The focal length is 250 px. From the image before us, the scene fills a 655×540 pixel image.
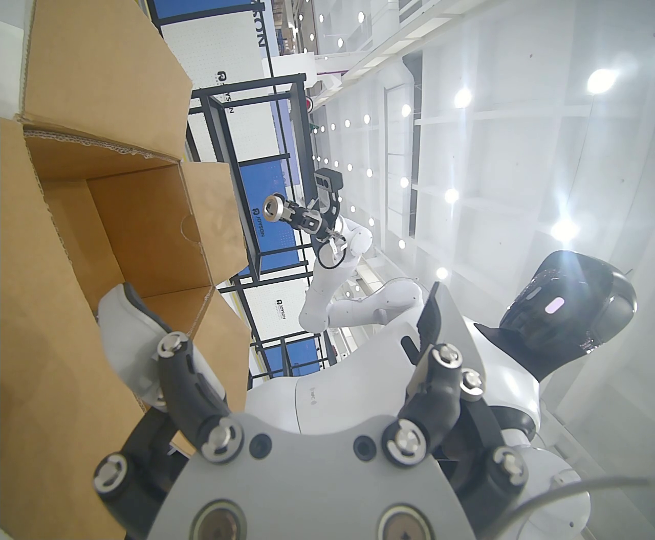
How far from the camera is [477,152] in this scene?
4.411 m

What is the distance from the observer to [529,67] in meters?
3.378

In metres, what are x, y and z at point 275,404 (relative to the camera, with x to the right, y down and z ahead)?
(-0.081, 0.279, 0.520)

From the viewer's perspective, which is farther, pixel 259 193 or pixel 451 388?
pixel 259 193

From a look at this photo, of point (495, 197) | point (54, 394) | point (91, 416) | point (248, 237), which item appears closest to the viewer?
point (54, 394)

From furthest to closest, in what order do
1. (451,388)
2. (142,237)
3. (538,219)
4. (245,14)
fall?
(538,219) > (245,14) > (142,237) > (451,388)

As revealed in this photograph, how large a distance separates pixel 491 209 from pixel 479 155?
1.064 metres

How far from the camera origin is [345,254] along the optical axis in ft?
2.094

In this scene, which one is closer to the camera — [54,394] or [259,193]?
[54,394]

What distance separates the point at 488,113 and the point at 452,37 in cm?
176.2

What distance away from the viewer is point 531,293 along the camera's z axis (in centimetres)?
48.4

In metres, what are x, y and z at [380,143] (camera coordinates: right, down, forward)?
(1.852, -3.569, 6.544)

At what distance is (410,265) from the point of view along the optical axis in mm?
6772

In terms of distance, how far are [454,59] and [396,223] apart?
372.6 cm

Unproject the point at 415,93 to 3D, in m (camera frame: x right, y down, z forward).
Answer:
(2.383, -4.201, 5.451)

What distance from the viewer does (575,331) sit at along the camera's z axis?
1.367 ft

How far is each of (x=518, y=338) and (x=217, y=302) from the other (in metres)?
0.597

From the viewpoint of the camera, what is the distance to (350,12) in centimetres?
584.5

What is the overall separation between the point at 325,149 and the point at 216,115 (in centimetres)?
848.5

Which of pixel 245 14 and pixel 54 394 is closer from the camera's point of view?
pixel 54 394

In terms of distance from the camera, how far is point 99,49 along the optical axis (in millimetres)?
154

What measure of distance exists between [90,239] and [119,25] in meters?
0.316

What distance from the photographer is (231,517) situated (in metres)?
0.046
